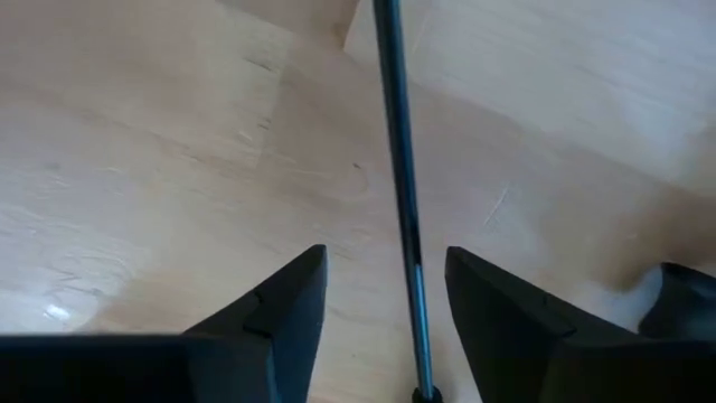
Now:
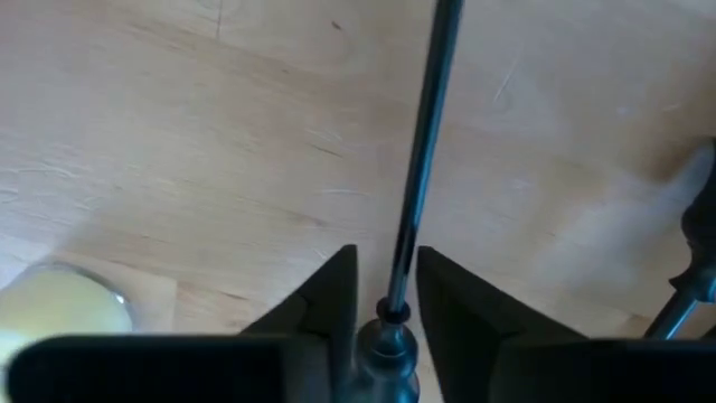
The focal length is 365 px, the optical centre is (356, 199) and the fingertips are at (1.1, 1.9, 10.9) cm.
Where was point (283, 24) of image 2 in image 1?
[313, 161]
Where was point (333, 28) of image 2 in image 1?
[354, 167]
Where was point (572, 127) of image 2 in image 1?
[548, 246]
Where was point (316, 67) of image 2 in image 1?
[337, 194]
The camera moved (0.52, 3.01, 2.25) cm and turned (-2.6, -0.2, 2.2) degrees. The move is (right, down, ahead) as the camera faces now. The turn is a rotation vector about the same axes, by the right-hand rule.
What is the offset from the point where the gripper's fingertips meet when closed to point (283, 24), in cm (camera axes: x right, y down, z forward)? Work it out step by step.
Same point in image 1: (313, 161)
Lens distortion: small
With the camera's turn undone = (313, 161) rotated by (2.6, 0.2, -2.2) degrees = (312, 146)
Disparity in y = 146 - 24 = 122 px
Pixels from centre = 146 - 199 = -53 px
Depth = (focal length · move down - pixels from centre · move ahead) / disparity = (365 · 3.01 - (-53) · 2.25) / 122 = (1098.65 - (-119.25)) / 122 = 1217.9 / 122 = 10.0 cm
Right of the camera = (x - centre x) · depth / focal length = (283 - 356) · 10.0 / 365 = -2.0 cm
Down from the camera = (y - centre y) · depth / focal length = (24 - 199) · 10.0 / 365 = -4.8 cm
From the fingertips = (right, down, depth) - fingertips = (-2.0, -4.8, 10.0) - (1.1, 1.9, 10.9) = (-3.1, -6.7, -0.9) cm
Between the fingers? no
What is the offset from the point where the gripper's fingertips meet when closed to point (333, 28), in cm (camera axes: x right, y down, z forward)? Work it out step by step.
Same point in image 1: (354, 167)
Lens distortion: small
With the camera's turn undone = (354, 167) rotated by (2.6, 0.2, -2.2) degrees = (354, 150)
Disparity in y = 150 - 28 = 122 px
Pixels from centre = 150 - 199 = -49 px
Depth = (focal length · move down - pixels from centre · move ahead) / disparity = (365 · 3.01 - (-49) · 2.25) / 122 = (1098.65 - (-110.25)) / 122 = 1208.9 / 122 = 9.9 cm
Right of the camera = (x - centre x) · depth / focal length = (333 - 356) · 9.9 / 365 = -0.6 cm
Down from the camera = (y - centre y) · depth / focal length = (28 - 199) · 9.9 / 365 = -4.6 cm
From the fingertips = (right, down, depth) - fingertips = (-0.6, -4.6, 9.9) - (1.1, 1.9, 10.9) = (-1.7, -6.5, -1.0) cm
Between the fingers? no
